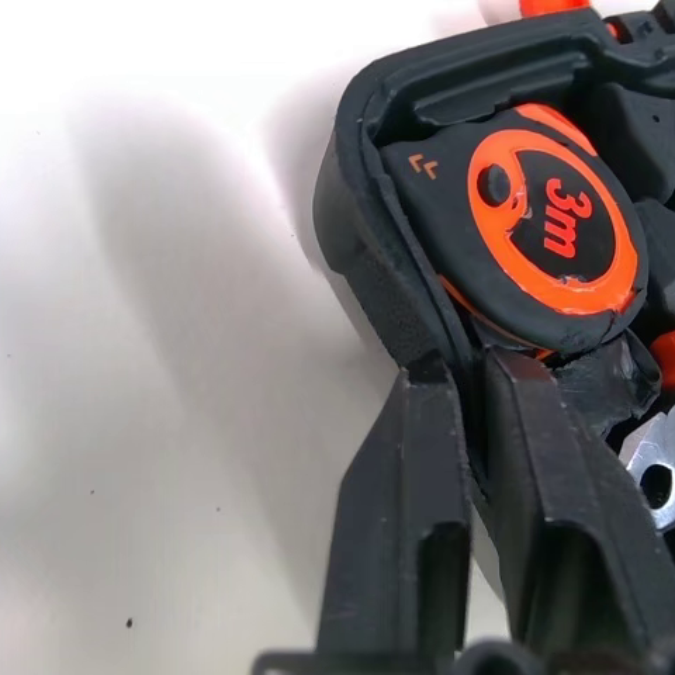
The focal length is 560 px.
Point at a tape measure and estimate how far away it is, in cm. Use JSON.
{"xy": [528, 228], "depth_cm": 10.9}
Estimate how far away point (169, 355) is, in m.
0.114
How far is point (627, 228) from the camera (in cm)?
12.3
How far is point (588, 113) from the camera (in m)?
0.143
